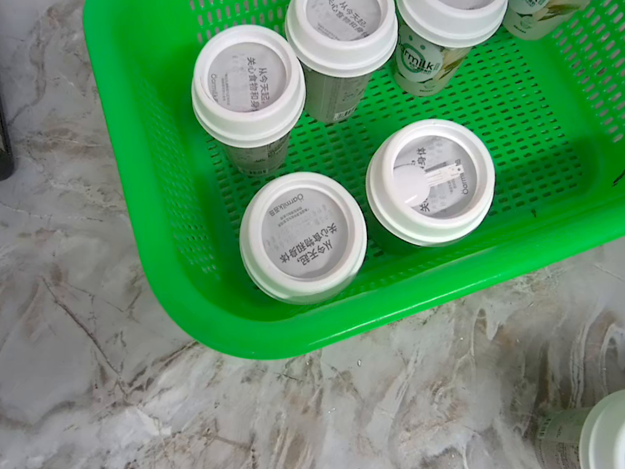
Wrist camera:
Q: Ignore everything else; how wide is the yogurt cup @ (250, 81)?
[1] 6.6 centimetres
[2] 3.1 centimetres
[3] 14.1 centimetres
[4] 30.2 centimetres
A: 1
